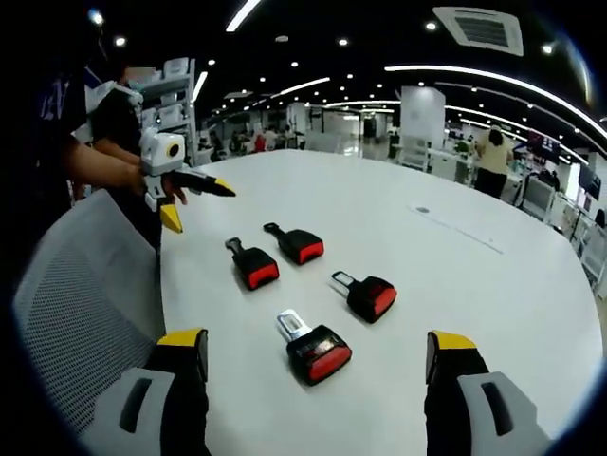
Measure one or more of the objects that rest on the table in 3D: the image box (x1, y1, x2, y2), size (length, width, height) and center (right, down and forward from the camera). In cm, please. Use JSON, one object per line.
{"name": "black red seatbelt buckle", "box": [277, 310, 352, 386], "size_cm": [9.3, 4.9, 3.2], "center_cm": [-0.3, 11.5, 17.6]}
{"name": "black red seatbelt buckle", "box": [332, 271, 397, 323], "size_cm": [7.5, 4.6, 3.0], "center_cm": [7.2, 8.3, 23.1]}

